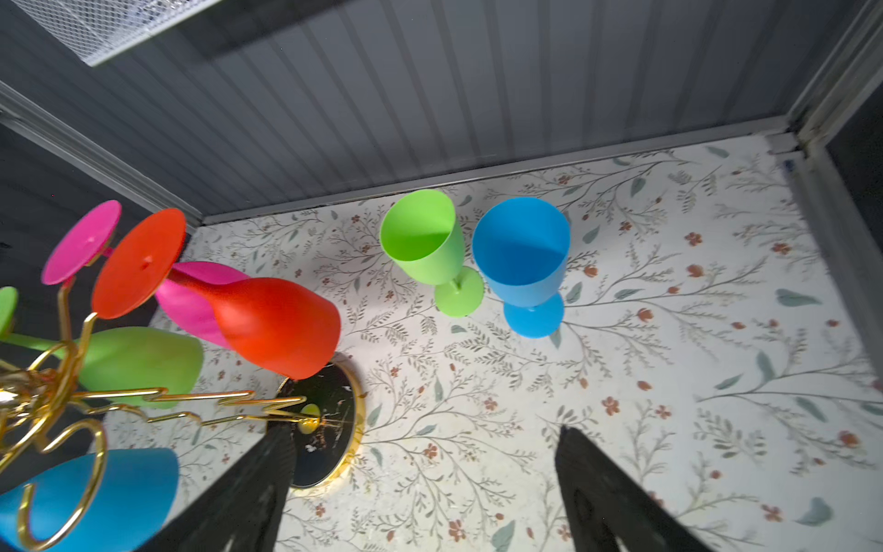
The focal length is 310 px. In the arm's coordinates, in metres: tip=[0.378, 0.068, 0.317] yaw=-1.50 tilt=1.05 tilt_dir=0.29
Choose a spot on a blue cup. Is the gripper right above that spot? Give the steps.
Blue cup: pixel (522, 232)
Going straight down, the gripper lands at: (517, 460)
Offset right in the picture ≈ 0.045 m
Offset up in the picture ≈ 0.185 m
Picture right, in the arm's axes = (cos(yaw), sin(yaw)) = (cos(-1.50), sin(-1.50)) = (0.071, -0.997)
Picture up, in the arm's axes = (-sin(yaw), cos(yaw)) = (0.997, 0.071)
Move = offset right * picture right + offset up * picture up = 0.045 * (0.071, -0.997) + 0.185 * (0.997, 0.071) = (0.188, -0.032) m
Target = tip + move = (0.378, 0.068) + (0.188, -0.032) = (0.566, 0.036) m
Distance to move = sqrt(0.188^2 + (-0.032)^2) = 0.191 m
Lined up (within 0.02 m)? 0.191 >= 0.02, so no
